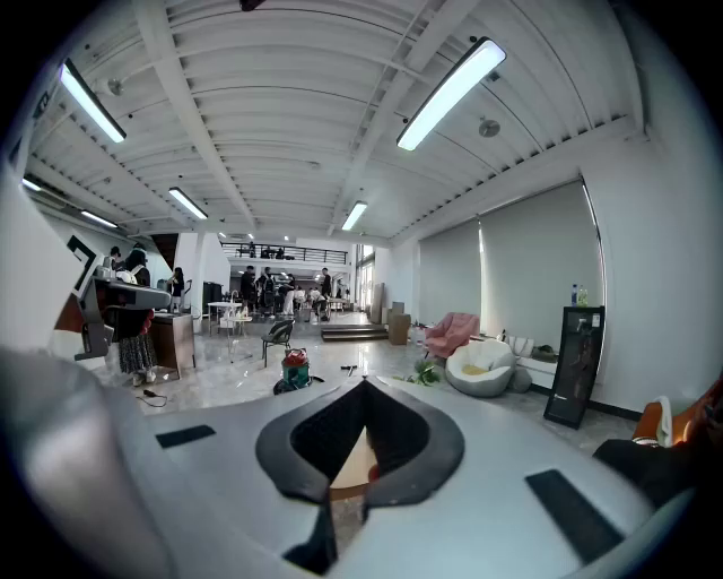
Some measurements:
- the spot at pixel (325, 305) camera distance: 4.906 m
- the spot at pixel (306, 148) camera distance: 1.676 m
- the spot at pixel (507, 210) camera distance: 1.984 m
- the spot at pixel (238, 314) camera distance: 2.356 m
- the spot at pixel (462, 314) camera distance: 2.730 m
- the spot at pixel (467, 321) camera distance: 2.569 m
